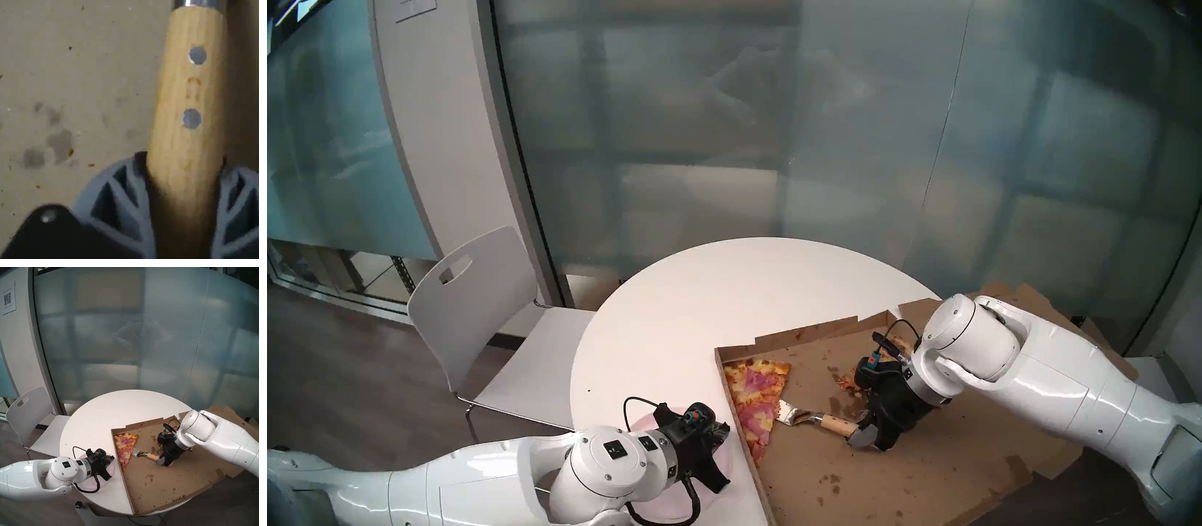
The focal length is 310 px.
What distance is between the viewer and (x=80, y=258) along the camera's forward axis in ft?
0.235

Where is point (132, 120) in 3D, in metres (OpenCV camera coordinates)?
(0.001, -0.004, 0.149)

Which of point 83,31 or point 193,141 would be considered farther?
point 83,31

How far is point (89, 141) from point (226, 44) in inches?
3.21

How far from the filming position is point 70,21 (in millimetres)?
159

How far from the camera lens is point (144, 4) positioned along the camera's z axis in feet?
0.479

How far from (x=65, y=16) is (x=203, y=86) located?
0.093 metres

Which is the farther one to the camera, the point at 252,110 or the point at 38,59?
the point at 38,59

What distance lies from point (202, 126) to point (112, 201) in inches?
1.44

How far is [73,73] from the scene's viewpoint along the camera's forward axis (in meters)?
0.159

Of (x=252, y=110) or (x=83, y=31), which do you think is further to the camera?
(x=83, y=31)

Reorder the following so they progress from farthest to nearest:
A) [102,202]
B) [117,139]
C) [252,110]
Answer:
[117,139] → [252,110] → [102,202]

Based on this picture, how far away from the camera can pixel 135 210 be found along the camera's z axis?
0.088m

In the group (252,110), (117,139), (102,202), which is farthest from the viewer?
(117,139)

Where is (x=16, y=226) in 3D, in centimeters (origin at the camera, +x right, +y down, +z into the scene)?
(-5.9, 5.1, 17.2)

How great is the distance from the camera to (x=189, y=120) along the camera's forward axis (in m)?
0.102

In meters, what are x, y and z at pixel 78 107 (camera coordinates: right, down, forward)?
(-0.026, -0.010, 0.158)

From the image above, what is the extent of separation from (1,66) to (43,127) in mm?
43

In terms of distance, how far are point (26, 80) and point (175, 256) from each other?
0.118 metres

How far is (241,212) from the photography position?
0.085m

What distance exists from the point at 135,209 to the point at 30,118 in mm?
99

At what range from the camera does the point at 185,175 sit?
100 mm

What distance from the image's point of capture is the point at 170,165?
0.101 m
